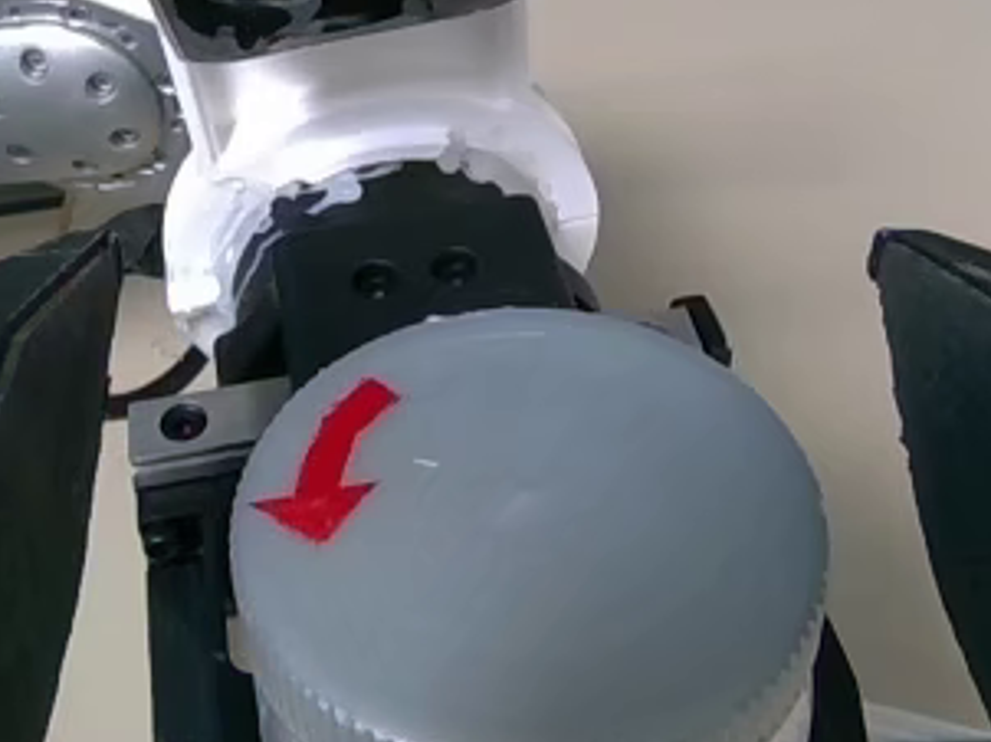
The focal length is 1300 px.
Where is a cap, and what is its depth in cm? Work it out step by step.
Position in the image: (529, 533)
Endpoints: (231, 566), (825, 566)
Apparent size = 825 - 231 = 594 px
Physical size ≈ 4.6 cm
Distance from the camera = focal length · physical size / apparent size = 1300 · 4.6 / 594 = 10.1 cm
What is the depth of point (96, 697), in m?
0.30
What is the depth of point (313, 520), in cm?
10.5
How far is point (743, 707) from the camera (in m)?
0.09
